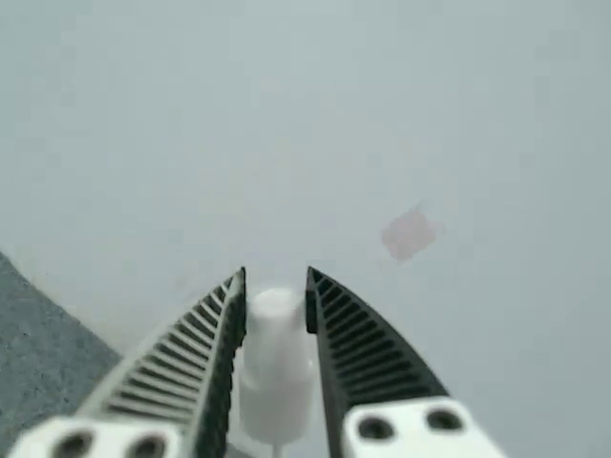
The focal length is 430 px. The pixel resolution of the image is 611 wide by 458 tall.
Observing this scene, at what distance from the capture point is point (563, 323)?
0.567 m

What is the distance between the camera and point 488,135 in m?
0.514

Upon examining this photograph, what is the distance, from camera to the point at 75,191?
0.494 m

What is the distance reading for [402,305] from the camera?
56.2cm

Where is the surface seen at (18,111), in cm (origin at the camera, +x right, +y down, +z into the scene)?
(-31.2, -13.5, 47.0)

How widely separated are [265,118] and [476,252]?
0.309m

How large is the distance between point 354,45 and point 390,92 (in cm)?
6.7

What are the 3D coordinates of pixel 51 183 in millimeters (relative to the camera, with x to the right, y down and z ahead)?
(-287, -58, 491)

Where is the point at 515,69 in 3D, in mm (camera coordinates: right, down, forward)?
(252, -198, 516)

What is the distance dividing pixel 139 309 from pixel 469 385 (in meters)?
0.445

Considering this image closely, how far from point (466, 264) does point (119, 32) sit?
48.3cm

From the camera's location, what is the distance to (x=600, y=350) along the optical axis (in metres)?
0.573

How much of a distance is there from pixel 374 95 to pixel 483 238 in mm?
222

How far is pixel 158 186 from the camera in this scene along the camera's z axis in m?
0.505

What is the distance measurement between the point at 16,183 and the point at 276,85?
0.316 m

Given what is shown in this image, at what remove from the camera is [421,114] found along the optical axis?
0.507 meters

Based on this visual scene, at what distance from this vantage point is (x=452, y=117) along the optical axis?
0.509 m

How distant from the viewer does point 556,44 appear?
0.512 m
